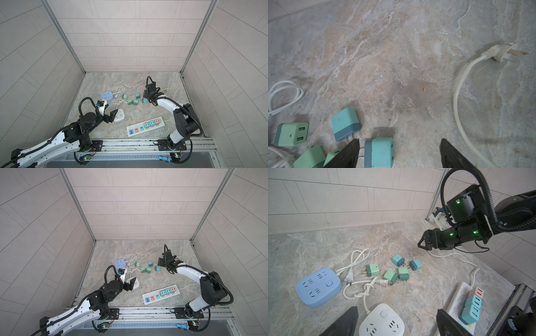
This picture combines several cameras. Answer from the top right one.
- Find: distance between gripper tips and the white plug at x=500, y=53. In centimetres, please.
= 21.8
